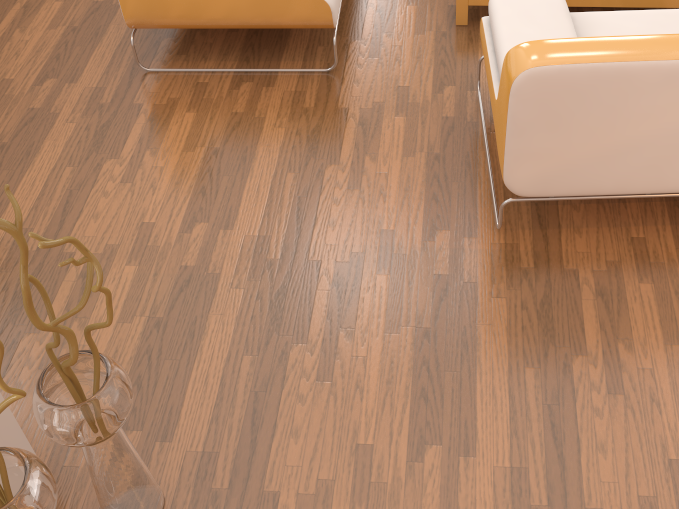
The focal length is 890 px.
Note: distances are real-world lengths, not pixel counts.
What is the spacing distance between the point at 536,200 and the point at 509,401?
2.17 feet

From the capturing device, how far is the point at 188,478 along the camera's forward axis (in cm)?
231

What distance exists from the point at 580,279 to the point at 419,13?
5.35 ft

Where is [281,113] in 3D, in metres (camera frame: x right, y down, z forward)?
(-0.22, -0.53, 3.36)

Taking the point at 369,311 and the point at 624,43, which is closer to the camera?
the point at 624,43

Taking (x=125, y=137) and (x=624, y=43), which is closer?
(x=624, y=43)

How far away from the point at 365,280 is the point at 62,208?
1.10 meters

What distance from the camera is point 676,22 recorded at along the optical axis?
9.80 feet

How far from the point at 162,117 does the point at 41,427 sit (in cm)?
175

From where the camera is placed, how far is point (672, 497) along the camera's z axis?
2.16 m

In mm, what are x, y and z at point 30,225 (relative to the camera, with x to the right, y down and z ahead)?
(-1027, -98, 3020)

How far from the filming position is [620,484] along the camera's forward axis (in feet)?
7.22

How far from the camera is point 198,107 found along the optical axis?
3422 millimetres

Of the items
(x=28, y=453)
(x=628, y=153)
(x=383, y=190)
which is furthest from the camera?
(x=383, y=190)

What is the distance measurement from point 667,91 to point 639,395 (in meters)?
0.84

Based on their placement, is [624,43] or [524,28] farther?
[524,28]

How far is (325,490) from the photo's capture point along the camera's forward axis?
7.40 feet

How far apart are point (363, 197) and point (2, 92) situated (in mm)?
1593

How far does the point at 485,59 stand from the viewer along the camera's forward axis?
3028mm

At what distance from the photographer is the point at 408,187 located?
3.02m

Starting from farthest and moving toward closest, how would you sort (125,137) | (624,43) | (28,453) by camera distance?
1. (125,137)
2. (624,43)
3. (28,453)

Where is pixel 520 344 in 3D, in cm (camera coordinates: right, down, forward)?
(52, 26, 252)

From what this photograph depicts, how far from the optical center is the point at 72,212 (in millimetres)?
3051
